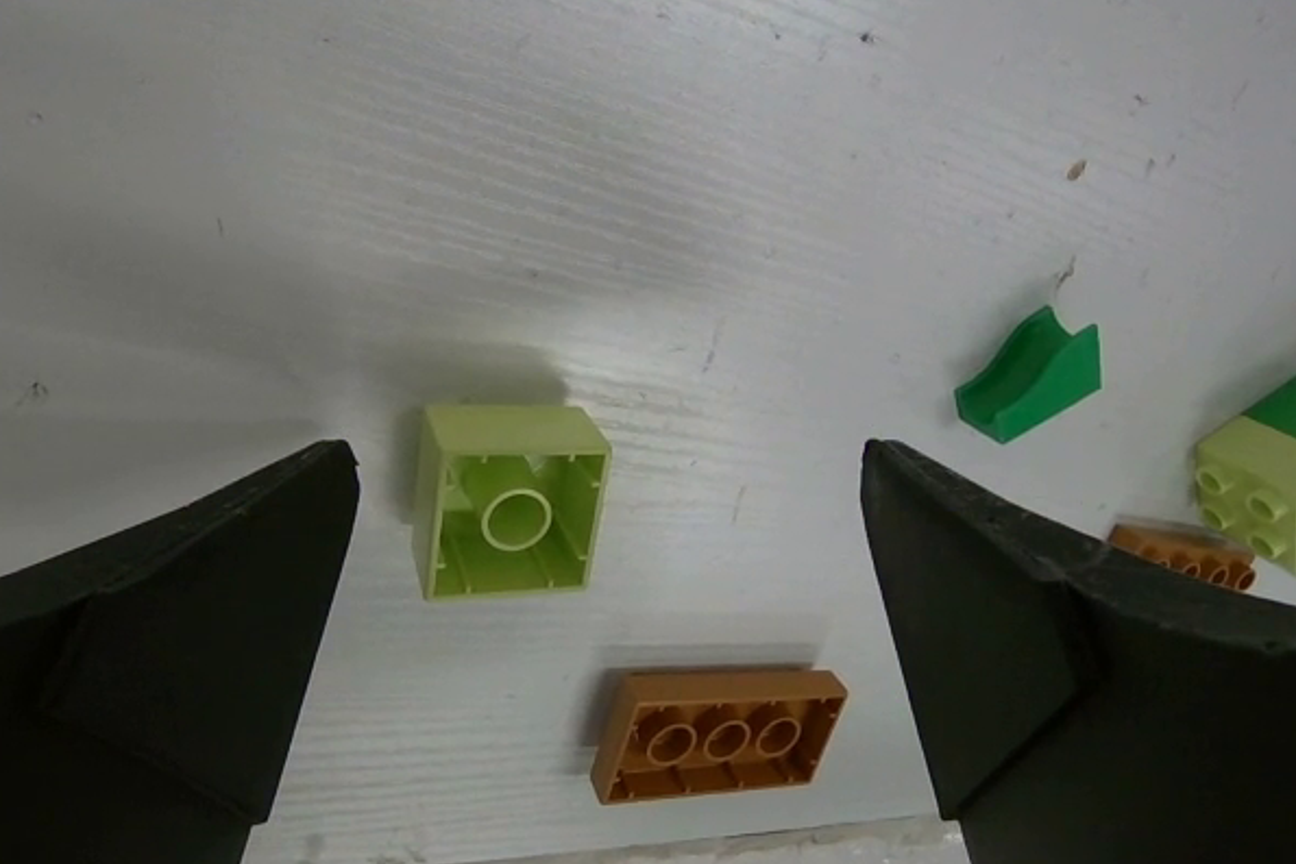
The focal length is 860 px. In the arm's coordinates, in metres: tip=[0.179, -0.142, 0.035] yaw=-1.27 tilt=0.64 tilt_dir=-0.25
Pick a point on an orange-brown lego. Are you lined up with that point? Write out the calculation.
Orange-brown lego: pixel (695, 734)
Going straight down, the gripper lands at: (586, 439)
Gap right in the picture: about 0.029 m
Gap up in the picture: about -0.091 m
Picture right, in the arm's axes = (cos(yaw), sin(yaw)) = (cos(-1.27), sin(-1.27)) = (0.296, -0.955)
Picture up, in the arm's axes = (-sin(yaw), cos(yaw)) = (0.955, 0.296)
Move = gap right * picture right + gap up * picture up = 0.029 * (0.296, -0.955) + (-0.091) * (0.955, 0.296) = (-0.078, -0.055) m
Goal = tip + move = (0.179, -0.142) + (-0.078, -0.055) = (0.101, -0.197) m
Distance to move = sqrt((-0.078)^2 + (-0.055)^2) = 0.095 m
Lined up (within 0.02 m)? 0.095 >= 0.02, so no
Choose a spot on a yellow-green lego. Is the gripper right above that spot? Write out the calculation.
Yellow-green lego: pixel (1262, 479)
Going straight down, the gripper lands at: (586, 439)
Gap right in the picture: about 0.204 m
Gap up in the picture: about -0.051 m
Picture right, in the arm's axes = (cos(yaw), sin(yaw)) = (cos(-1.27), sin(-1.27)) = (0.296, -0.955)
Picture up, in the arm's axes = (-sin(yaw), cos(yaw)) = (0.955, 0.296)
Move = gap right * picture right + gap up * picture up = 0.204 * (0.296, -0.955) + (-0.051) * (0.955, 0.296) = (0.012, -0.210) m
Goal = tip + move = (0.179, -0.142) + (0.012, -0.210) = (0.191, -0.352) m
Distance to move = sqrt(0.012^2 + (-0.210)^2) = 0.210 m
Lined up (within 0.02 m)? 0.210 >= 0.02, so no
